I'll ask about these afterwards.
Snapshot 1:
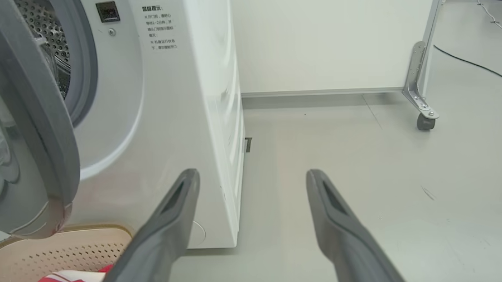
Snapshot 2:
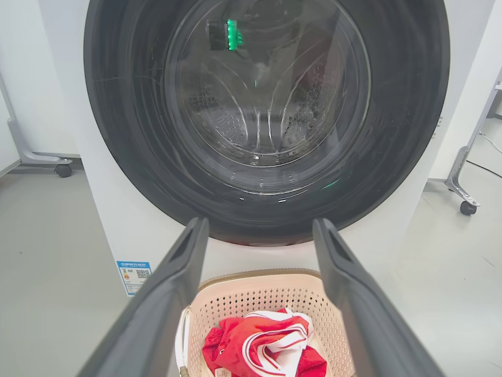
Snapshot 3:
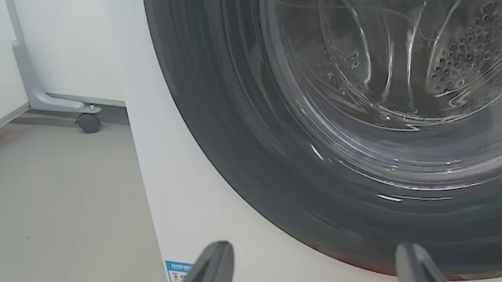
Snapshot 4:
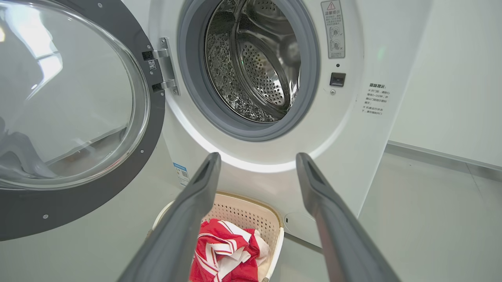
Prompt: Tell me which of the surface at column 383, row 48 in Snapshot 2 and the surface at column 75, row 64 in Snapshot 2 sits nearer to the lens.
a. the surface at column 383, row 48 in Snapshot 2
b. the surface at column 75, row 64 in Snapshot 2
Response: a

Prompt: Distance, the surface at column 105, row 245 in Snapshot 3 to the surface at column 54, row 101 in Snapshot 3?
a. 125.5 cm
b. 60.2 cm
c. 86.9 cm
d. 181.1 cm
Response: b

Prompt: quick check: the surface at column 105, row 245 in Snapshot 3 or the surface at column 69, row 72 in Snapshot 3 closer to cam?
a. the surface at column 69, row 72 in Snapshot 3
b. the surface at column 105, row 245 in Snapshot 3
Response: b

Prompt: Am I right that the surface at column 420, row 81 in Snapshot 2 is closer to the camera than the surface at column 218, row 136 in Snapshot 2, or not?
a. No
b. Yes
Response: b

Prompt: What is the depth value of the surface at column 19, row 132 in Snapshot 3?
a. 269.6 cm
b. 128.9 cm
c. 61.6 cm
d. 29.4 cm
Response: b

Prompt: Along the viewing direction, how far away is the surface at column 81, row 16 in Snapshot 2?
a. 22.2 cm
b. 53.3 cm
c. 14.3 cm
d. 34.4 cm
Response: d

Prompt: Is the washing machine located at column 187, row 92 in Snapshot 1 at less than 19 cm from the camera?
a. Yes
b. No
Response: b

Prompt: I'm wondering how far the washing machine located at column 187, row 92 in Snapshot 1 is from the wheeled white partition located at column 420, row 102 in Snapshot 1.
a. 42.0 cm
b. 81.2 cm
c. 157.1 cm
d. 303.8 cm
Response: b

